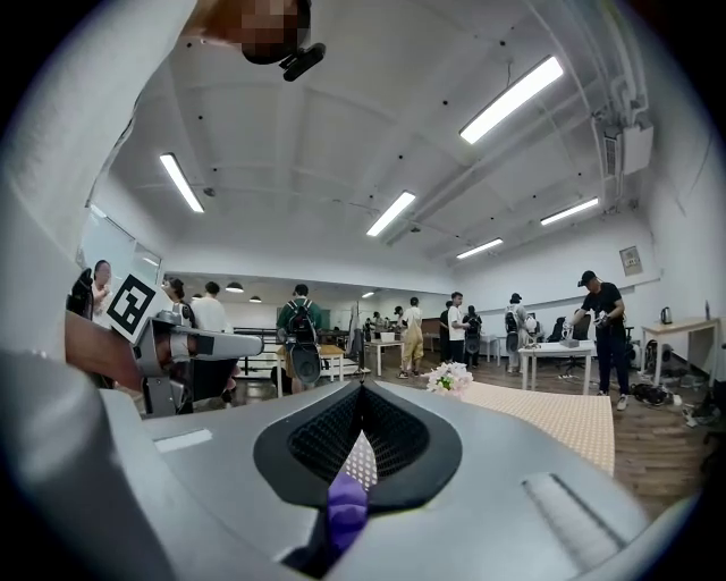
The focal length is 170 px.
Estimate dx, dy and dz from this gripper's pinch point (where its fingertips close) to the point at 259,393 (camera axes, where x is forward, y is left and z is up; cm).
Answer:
(203.6, 157.2, -148.0)

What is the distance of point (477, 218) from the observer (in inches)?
124.77

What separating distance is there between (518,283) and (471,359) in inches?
87.30

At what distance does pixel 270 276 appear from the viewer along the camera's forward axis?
3.12m

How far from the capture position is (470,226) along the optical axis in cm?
347.8

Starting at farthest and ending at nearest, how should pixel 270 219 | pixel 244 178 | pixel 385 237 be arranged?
1. pixel 385 237
2. pixel 270 219
3. pixel 244 178

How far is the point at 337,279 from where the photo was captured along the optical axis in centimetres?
366.1

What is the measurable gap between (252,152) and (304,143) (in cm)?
83.6

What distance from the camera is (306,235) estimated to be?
357.4 cm

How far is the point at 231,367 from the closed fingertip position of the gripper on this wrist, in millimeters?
175

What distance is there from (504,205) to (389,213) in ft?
8.25

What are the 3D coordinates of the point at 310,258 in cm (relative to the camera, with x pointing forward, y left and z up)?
(350.8, 112.5, 73.1)

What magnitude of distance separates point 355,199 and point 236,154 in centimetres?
223.8

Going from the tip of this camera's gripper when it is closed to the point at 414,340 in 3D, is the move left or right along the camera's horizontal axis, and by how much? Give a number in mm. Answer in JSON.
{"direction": "right", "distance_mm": 1112}

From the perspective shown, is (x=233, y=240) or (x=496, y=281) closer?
(x=233, y=240)

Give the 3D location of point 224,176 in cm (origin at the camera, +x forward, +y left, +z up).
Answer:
(215.0, 243.7, 203.7)

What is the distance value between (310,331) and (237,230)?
2.95m

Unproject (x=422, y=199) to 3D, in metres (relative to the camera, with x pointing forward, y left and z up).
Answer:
(3.019, -1.171, 1.839)

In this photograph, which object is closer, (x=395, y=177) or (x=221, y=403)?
(x=221, y=403)

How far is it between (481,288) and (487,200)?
2569 millimetres

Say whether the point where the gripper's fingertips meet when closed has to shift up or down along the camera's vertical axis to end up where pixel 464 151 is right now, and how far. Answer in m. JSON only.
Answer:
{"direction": "up", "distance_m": 2.130}

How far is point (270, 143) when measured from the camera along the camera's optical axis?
1806 mm

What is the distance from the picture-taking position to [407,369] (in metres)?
3.53

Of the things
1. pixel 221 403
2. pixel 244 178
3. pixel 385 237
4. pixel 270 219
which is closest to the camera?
pixel 221 403

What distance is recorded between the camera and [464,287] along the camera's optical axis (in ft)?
15.85

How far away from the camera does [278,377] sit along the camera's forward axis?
6.640 ft

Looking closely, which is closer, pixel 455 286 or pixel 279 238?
pixel 279 238
